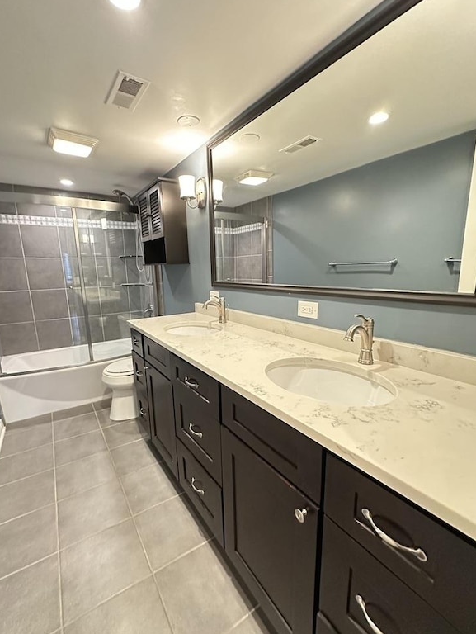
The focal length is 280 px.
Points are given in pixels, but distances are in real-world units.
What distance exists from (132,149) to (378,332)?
6.92 ft

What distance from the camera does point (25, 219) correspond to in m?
3.00

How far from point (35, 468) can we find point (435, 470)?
2.30 m

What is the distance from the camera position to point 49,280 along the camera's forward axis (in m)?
3.17

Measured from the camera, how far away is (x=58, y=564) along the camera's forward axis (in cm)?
120

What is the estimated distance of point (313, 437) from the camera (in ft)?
2.21

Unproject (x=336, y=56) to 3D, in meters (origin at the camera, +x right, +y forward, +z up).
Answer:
(0.39, 1.14, 1.04)

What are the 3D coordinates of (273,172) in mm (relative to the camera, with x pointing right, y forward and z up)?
(200, 1615, 824)

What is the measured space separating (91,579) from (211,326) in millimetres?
1395

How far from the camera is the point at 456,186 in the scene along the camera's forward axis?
0.94 m

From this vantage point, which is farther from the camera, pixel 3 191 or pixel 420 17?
pixel 3 191

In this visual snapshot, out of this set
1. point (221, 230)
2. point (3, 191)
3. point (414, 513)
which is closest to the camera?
point (414, 513)

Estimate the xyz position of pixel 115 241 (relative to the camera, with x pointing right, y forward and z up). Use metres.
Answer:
(-1.53, 3.43, 0.94)

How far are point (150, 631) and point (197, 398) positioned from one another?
2.75 ft

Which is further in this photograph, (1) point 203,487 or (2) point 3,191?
(2) point 3,191

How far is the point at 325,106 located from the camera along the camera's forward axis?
1272mm

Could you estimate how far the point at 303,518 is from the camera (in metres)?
0.73

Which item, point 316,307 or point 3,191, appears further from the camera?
point 3,191

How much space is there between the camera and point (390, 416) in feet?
2.40

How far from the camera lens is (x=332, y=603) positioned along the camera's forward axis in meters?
0.69

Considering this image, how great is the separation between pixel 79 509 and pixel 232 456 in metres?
1.12

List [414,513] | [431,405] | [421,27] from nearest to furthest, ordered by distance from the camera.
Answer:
[414,513]
[431,405]
[421,27]

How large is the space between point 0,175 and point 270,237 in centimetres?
262
